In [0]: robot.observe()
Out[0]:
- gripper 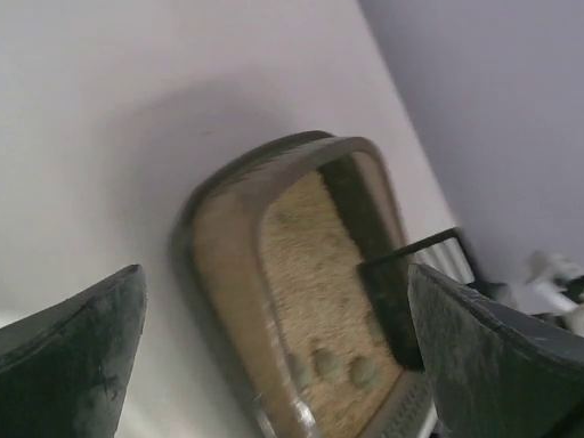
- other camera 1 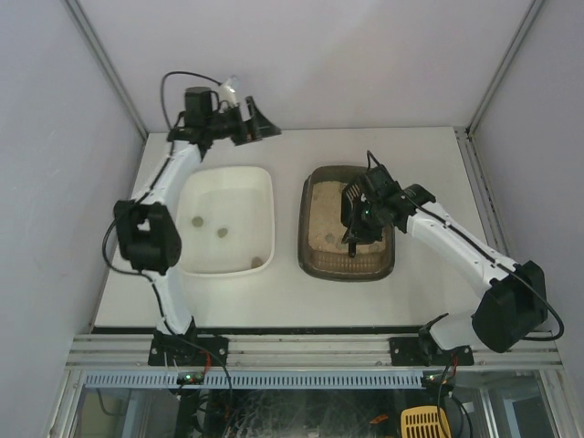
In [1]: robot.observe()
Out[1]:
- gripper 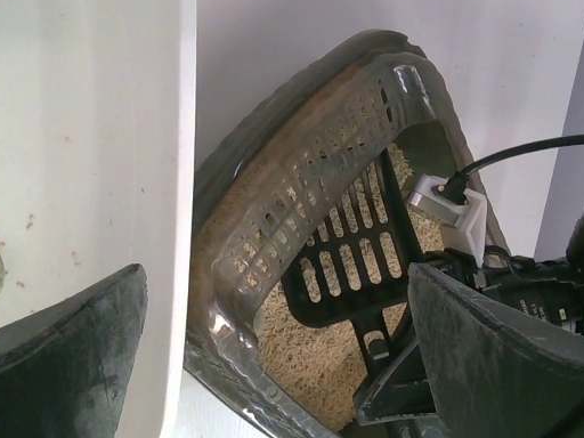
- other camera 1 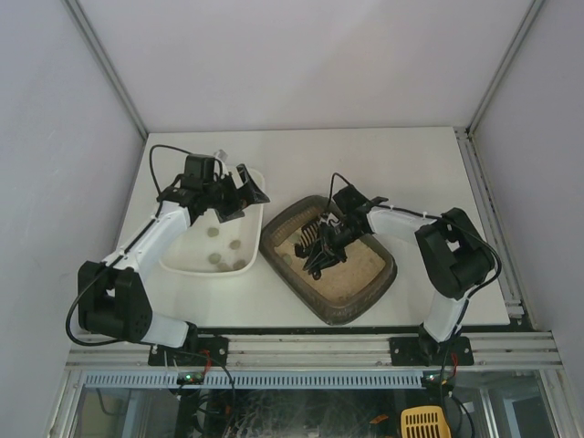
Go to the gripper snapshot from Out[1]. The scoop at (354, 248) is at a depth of 31.1 centimeters.
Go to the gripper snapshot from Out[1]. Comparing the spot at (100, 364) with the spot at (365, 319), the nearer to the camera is the spot at (100, 364).
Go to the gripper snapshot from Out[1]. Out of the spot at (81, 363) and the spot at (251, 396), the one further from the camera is the spot at (251, 396).
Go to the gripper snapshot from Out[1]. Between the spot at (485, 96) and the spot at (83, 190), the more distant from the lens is the spot at (485, 96).
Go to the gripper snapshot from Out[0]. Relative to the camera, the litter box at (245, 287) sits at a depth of 33.1 centimeters.
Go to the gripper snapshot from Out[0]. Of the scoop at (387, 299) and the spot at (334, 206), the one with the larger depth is the spot at (334, 206).
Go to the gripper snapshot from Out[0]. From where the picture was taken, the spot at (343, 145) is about 41.7 centimeters away.
